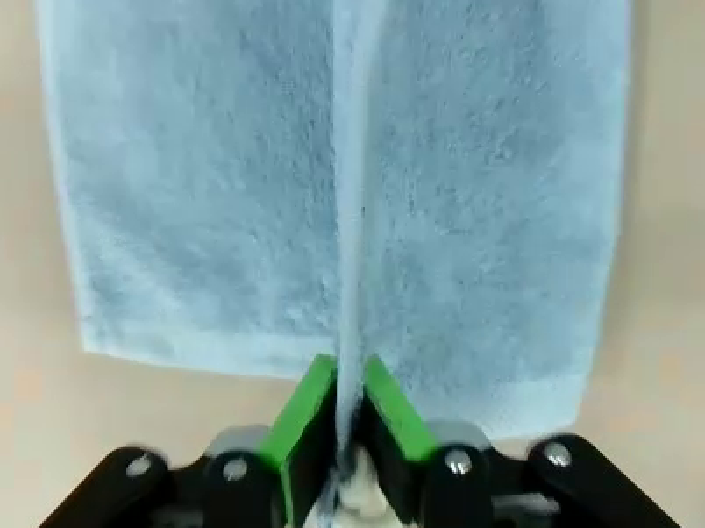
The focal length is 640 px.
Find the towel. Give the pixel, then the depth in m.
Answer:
(334, 104), 0.200 m

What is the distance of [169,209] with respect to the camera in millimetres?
226

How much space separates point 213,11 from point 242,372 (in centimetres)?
13.8

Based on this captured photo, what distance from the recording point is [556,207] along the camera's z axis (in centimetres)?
20.4

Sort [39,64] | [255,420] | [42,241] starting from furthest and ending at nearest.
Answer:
1. [255,420]
2. [42,241]
3. [39,64]

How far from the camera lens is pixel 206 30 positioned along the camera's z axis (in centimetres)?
19.9

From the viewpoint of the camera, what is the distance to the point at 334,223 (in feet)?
0.723

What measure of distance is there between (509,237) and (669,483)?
150 millimetres

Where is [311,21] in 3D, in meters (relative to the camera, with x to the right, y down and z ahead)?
(-0.013, -0.077, 0.193)

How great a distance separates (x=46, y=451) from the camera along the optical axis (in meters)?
0.287

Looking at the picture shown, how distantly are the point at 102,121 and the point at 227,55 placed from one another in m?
0.055

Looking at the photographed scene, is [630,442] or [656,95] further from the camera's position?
[630,442]

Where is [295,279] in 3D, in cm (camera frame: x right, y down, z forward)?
(-2.1, 0.6, 23.1)

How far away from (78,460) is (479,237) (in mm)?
221

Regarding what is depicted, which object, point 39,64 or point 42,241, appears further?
point 42,241

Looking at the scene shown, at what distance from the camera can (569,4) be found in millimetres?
183

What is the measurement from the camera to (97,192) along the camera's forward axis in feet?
0.744

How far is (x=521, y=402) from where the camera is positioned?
22.4 centimetres
